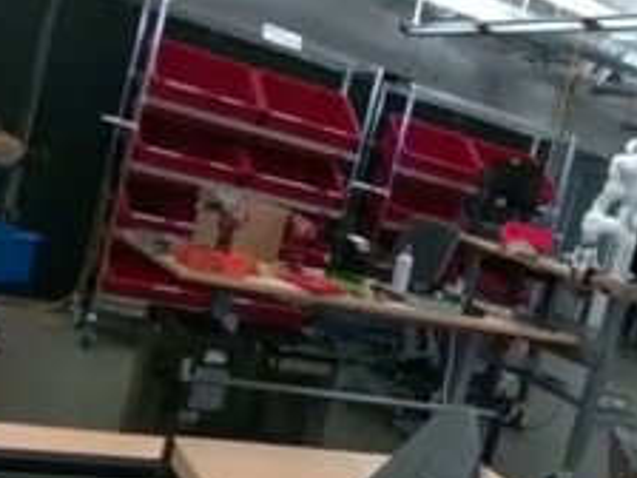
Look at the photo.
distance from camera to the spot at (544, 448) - 4.01 meters
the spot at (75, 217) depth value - 4.20 meters
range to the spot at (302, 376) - 3.15 meters
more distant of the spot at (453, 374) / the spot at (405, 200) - the spot at (405, 200)
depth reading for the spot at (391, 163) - 4.51 meters
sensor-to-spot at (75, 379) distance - 3.65 meters
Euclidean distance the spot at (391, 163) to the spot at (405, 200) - 0.19 meters
